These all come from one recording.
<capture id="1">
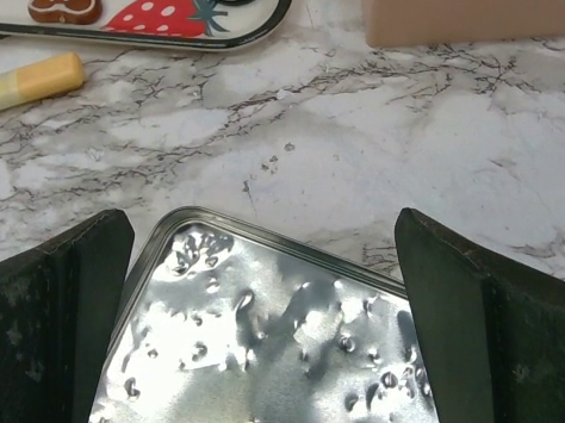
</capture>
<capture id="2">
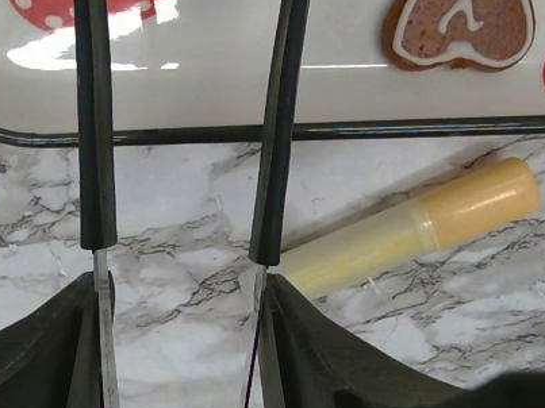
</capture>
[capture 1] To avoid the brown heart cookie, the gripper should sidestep right.
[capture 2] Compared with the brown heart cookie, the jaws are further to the left in the image.
